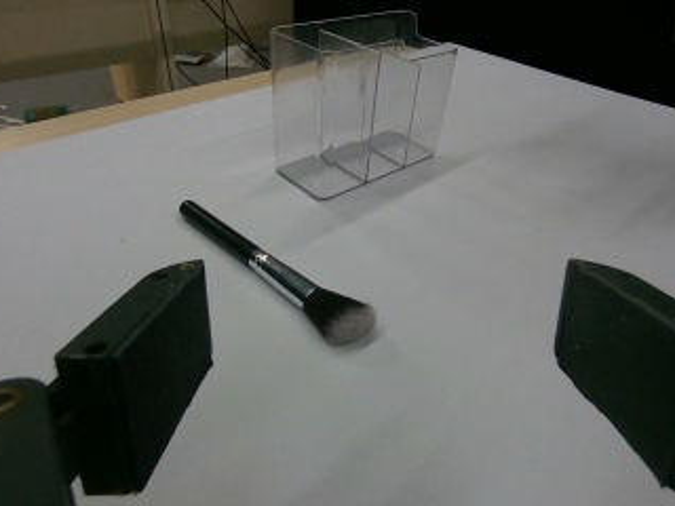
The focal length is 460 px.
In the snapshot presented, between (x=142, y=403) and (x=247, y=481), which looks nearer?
(x=142, y=403)

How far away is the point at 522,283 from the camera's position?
10.60 inches

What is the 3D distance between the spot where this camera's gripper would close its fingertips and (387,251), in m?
0.173

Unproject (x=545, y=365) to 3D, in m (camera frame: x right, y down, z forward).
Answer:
(0.102, 0.056, 0.222)

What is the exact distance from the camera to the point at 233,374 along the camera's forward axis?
21.0cm

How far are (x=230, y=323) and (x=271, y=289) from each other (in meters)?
0.031

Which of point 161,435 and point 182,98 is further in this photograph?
point 182,98

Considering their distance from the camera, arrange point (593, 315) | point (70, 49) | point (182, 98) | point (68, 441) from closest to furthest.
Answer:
point (68, 441) → point (593, 315) → point (182, 98) → point (70, 49)

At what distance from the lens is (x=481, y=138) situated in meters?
0.423

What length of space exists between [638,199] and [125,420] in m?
0.396

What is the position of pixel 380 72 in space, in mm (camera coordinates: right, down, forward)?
(28, -115, 291)

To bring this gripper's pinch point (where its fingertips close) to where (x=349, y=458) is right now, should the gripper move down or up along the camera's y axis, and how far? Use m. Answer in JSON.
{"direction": "down", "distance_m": 0.075}

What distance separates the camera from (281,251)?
280 mm

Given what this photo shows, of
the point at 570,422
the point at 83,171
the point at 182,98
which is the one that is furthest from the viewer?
the point at 182,98

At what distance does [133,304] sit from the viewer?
7.8 cm

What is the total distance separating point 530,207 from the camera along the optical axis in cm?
33.4

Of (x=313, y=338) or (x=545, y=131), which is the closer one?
(x=313, y=338)

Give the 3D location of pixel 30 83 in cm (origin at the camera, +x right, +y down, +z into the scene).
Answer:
(-148.5, -82.3, 223.5)

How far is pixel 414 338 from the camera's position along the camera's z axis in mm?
232

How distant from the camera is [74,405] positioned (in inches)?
2.60

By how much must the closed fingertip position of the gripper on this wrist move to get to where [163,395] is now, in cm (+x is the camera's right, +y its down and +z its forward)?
(-4.1, 1.6, -3.6)

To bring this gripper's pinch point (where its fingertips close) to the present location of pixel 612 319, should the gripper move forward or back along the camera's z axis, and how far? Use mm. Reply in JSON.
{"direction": "back", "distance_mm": 31}

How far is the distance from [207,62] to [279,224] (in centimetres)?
225.4

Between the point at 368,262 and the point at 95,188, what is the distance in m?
0.201

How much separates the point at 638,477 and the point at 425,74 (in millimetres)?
264

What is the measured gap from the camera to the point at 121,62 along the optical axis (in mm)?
1564

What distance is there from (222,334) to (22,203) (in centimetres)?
18.6
